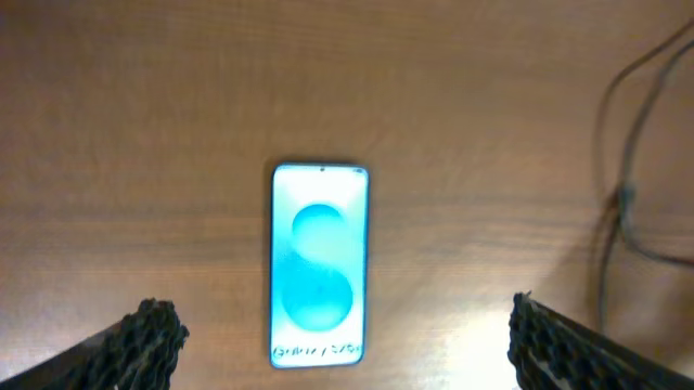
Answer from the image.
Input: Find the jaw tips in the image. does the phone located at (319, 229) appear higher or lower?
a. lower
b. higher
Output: b
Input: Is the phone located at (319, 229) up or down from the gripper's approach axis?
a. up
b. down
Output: b
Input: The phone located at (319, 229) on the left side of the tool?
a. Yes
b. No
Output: a
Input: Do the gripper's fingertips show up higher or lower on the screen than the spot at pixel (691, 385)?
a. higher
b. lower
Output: a
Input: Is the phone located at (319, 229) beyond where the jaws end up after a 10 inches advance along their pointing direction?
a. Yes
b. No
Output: b
